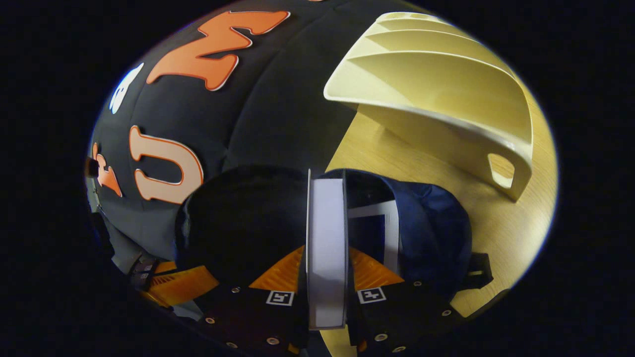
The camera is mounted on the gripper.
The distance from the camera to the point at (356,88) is eighteen centimetres.
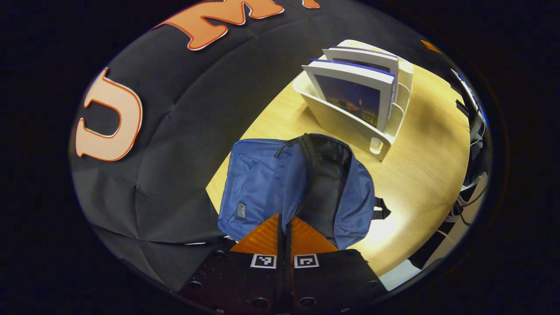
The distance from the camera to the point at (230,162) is thirty-nine centimetres.
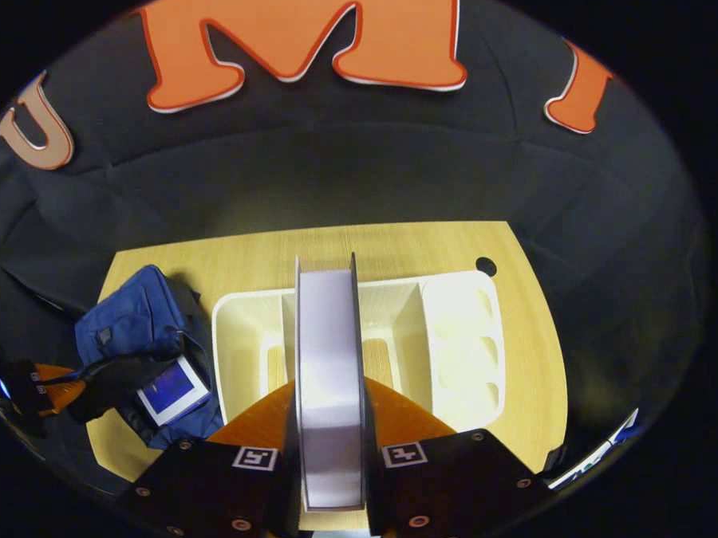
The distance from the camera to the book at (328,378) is ten centimetres.
